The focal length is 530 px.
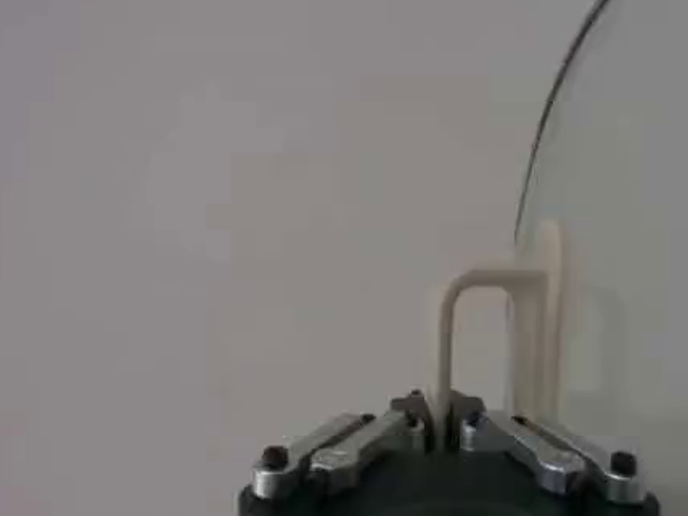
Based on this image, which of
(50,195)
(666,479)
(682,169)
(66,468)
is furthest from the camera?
(66,468)

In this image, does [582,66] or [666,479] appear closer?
[582,66]

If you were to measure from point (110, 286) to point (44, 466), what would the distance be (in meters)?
0.27

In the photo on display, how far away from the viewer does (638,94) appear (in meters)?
0.47

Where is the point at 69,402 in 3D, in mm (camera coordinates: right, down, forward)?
(-335, 179, 694)

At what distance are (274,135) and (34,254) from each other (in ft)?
1.10

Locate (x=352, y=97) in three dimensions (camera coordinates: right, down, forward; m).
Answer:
(0.011, -0.161, 0.537)

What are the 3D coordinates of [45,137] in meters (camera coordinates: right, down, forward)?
(-0.330, -0.135, 0.639)

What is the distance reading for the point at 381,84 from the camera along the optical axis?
527 mm

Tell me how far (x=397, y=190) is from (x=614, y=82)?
23.1cm

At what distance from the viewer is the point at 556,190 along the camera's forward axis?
504mm

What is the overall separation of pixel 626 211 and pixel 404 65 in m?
0.26

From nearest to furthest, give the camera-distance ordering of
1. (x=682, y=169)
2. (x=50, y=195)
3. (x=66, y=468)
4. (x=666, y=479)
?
(x=682, y=169), (x=666, y=479), (x=50, y=195), (x=66, y=468)

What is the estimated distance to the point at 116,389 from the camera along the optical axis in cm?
67.3

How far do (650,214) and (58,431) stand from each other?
0.74 m

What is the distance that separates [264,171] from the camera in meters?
0.57

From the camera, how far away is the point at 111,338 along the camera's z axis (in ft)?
2.18

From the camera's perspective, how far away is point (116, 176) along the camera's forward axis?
0.62 meters

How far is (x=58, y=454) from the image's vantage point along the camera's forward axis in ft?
2.34

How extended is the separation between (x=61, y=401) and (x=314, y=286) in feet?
1.20

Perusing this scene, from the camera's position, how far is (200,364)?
2.084 ft

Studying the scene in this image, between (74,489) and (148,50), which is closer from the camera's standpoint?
(148,50)

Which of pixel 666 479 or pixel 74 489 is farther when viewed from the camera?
pixel 74 489
